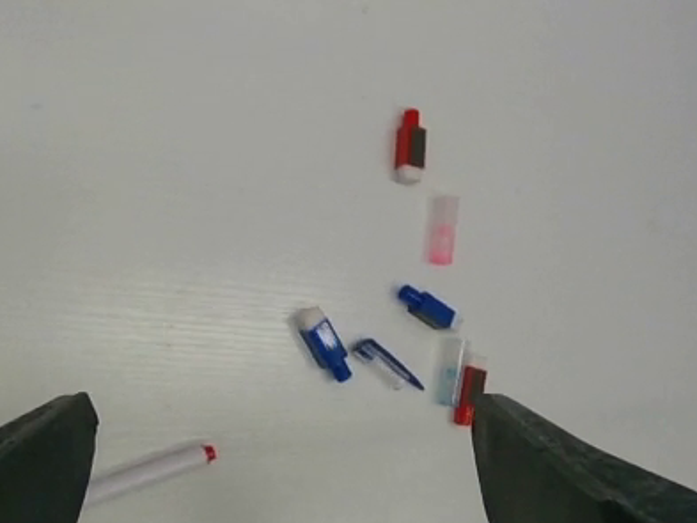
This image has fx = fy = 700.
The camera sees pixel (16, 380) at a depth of 27 cm.
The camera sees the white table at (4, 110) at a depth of 29 cm.
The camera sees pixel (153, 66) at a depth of 32 cm.
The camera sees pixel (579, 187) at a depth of 48 cm.
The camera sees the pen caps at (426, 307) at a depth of 38 cm.
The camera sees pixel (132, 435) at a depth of 29 cm.
